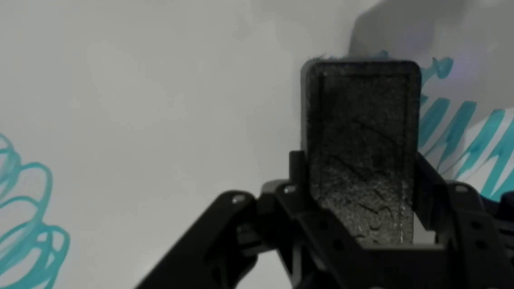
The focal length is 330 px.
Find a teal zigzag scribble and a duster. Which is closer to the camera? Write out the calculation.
Teal zigzag scribble: pixel (502, 146), depth ≈ 19.3 cm
Duster: pixel (362, 129), depth ≈ 14.0 cm
Comparison: 14.0 < 19.3
Closer to the camera: duster
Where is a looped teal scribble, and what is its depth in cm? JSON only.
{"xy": [31, 228], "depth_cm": 18.3}
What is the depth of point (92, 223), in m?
0.18
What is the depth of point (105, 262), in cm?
18.8
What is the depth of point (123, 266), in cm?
18.9
